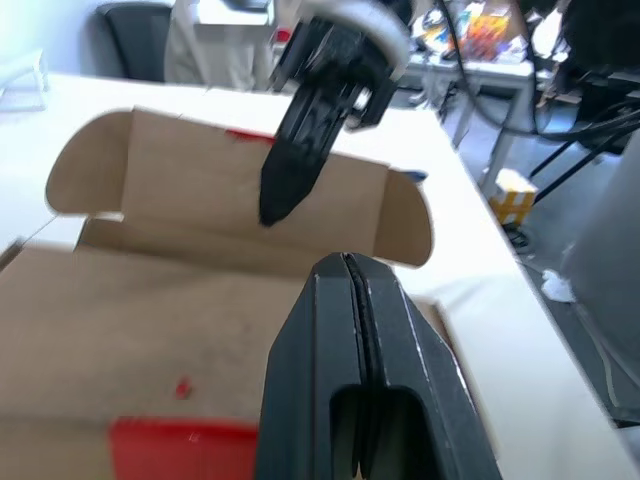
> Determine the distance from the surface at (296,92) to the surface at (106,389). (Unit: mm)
around 165 mm
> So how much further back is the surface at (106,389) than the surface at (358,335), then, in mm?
around 83 mm
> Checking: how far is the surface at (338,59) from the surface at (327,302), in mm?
around 159 mm
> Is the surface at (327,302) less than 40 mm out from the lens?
no
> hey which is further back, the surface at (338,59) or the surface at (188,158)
the surface at (188,158)
